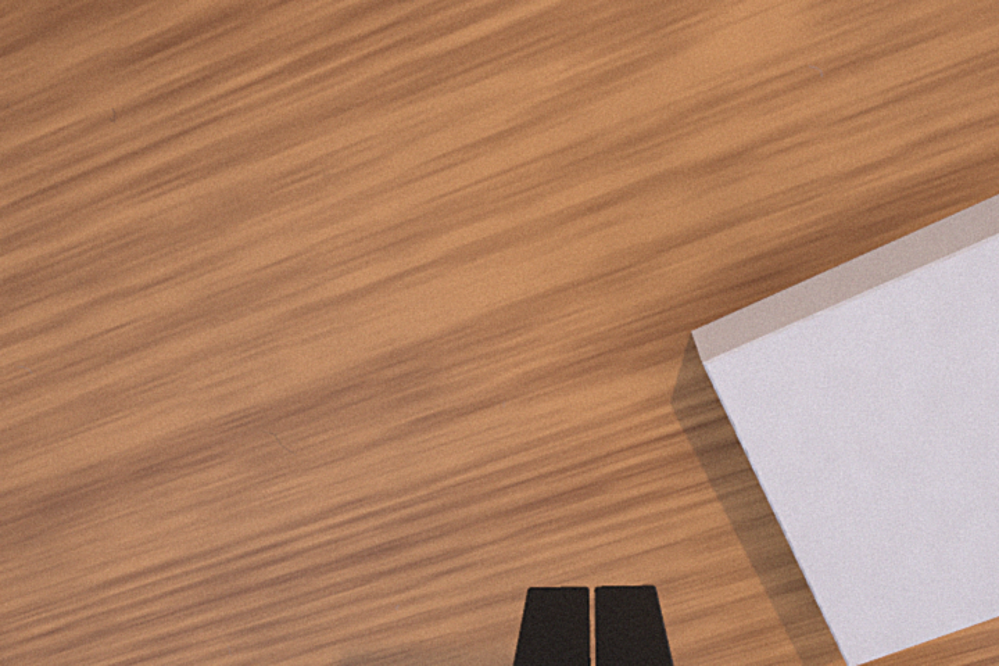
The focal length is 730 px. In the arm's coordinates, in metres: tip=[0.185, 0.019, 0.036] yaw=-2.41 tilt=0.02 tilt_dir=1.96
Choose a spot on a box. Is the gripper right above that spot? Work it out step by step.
Box: at (973, 403)
Going straight down, the gripper lands at: (589, 304)
Error right in the picture ≈ 0.107 m
Error up in the picture ≈ -0.021 m
Picture right, in the arm's axes = (cos(yaw), sin(yaw)) = (cos(-2.41), sin(-2.41)) = (-0.744, -0.668)
Picture up, in the arm's axes = (-sin(yaw), cos(yaw)) = (0.668, -0.744)
Move = error right × picture right + error up × picture up = 0.107 × (-0.744, -0.668) + (-0.021) × (0.668, -0.744) = (-0.094, -0.056) m
New position = tip + move = (0.185, 0.019) + (-0.094, -0.056) = (0.091, -0.037) m
Distance to move = √((-0.094)² + (-0.056)²) = 0.109 m
Lined up (within 0.02 m)? 0.109 ≥ 0.02, so no
